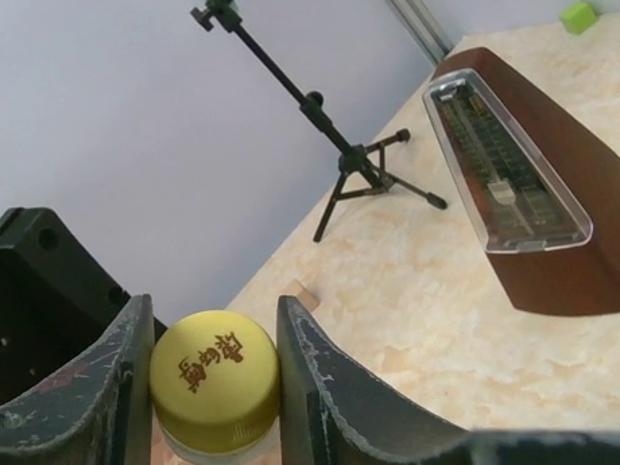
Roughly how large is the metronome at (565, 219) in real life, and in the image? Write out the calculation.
Actual size ≈ 20.4 cm
Edges: (481, 49), (612, 312)
Size in pixels = √((612 - 481)² + (312 - 49)²) = 294 px
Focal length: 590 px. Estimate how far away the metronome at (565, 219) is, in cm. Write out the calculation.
Distance from the camera = focal length · actual size / size in pixels = 590 · 20.4 / 294 = 40.9 cm
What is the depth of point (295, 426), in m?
0.115
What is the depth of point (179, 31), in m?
0.784
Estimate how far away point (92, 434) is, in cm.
7.3
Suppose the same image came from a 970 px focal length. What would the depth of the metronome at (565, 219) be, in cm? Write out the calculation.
Distance from the camera = focal length · actual size / size in pixels = 970 · 20.4 / 294 = 67.3 cm
